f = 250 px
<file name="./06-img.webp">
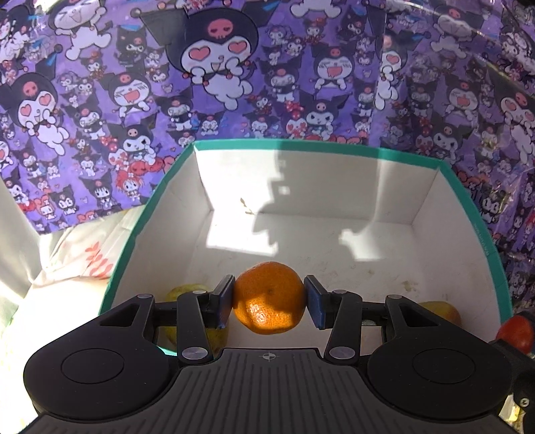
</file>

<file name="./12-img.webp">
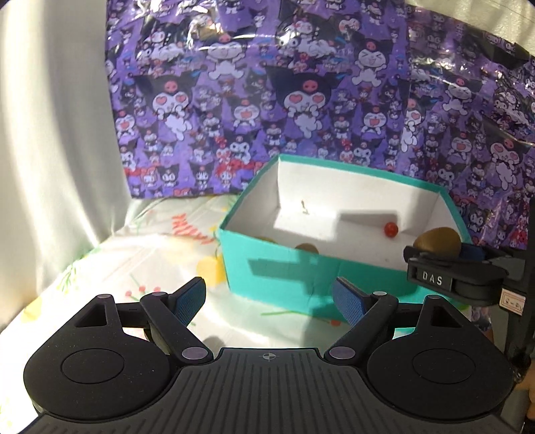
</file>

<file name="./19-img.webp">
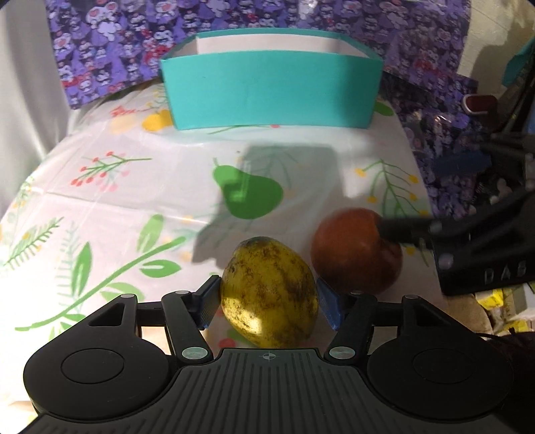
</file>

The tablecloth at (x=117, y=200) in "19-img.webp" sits 24.7 cm from the camera.
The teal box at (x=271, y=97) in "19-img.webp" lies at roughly 29.7 cm from the camera.
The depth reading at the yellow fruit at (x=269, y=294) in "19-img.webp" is 12.0 cm.
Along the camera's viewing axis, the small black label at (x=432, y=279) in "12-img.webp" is 16.3 cm out.
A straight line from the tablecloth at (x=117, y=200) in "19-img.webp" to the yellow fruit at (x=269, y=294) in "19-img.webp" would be 22.1 cm long.
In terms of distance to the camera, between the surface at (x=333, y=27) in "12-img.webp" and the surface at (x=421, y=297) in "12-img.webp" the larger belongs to the surface at (x=333, y=27) in "12-img.webp".
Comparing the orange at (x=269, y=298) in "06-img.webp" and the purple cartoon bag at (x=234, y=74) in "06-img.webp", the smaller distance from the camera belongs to the orange.
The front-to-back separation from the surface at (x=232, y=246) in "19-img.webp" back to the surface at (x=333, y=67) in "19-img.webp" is 4.9 cm.
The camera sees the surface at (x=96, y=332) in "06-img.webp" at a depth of 6.1 cm.
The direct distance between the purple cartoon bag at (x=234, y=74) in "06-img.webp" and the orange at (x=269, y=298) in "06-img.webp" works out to 20.0 cm.
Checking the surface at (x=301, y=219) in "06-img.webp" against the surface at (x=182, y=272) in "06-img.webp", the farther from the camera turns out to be the surface at (x=301, y=219) in "06-img.webp".
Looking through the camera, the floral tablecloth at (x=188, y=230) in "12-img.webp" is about 42.0 cm away.
